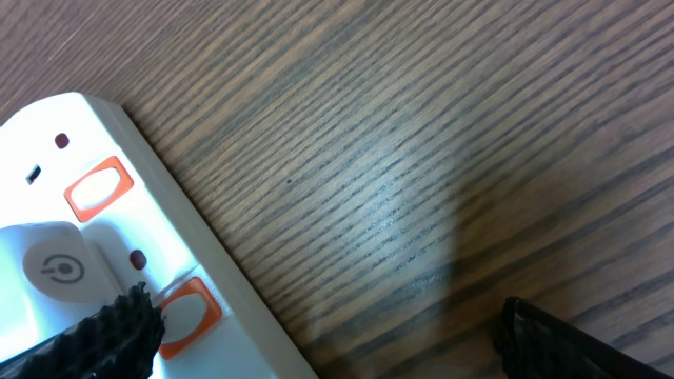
Input: Which horizontal and vertical shift centers the end effector on the socket at 105,237? No need to be exact.
Output: 8 cm to the left, 1 cm up
Input: How far does the orange switch at 185,312 sit to either side of the jaws? No need to be exact.
Output: 5 cm to the left
Input: Question for the scene: gripper goes 5 cm ahead in its facing direction — is the socket at 105,237 still beyond it?
Output: no
